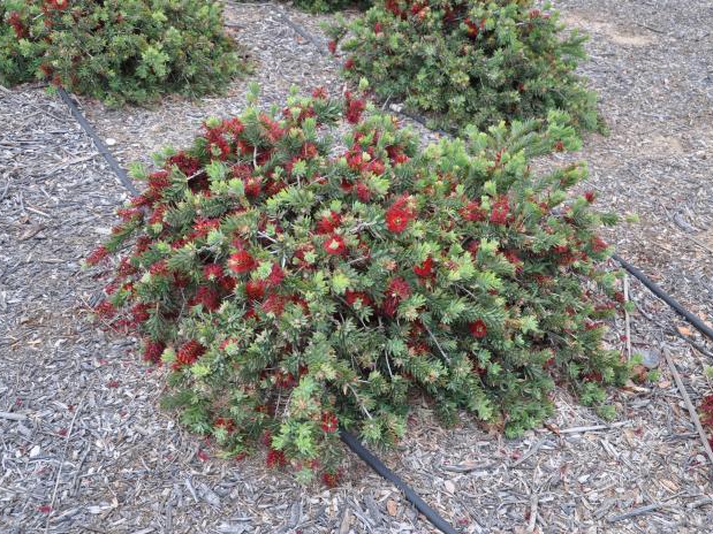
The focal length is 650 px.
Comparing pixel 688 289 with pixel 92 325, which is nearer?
pixel 92 325

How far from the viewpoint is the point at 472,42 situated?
15.6 ft

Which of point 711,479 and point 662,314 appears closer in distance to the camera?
point 711,479

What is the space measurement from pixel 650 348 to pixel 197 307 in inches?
88.4

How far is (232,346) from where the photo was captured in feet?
7.34

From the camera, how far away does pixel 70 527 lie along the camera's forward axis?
2.28m

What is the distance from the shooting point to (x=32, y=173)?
3.76 meters

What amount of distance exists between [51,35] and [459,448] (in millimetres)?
3558

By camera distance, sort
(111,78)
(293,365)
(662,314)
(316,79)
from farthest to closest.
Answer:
(316,79), (111,78), (662,314), (293,365)

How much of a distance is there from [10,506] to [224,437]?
2.54ft

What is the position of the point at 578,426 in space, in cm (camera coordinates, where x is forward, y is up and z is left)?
(279, -69, -96)

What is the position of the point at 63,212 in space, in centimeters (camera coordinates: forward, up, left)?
(354, 29, 157)

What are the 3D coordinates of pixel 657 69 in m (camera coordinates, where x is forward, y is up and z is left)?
(6.12, 1.88, -2.86)

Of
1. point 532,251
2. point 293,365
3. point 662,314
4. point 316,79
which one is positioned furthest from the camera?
point 316,79

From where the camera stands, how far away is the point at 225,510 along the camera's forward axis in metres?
2.36

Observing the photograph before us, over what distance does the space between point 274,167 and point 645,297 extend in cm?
219

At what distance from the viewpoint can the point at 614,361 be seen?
2.90 m

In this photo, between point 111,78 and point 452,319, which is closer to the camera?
point 452,319

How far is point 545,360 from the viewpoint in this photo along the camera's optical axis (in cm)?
272

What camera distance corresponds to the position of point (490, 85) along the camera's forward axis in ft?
15.1

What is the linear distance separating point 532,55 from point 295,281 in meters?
3.16

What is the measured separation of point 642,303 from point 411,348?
172cm

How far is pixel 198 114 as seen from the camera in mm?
4494
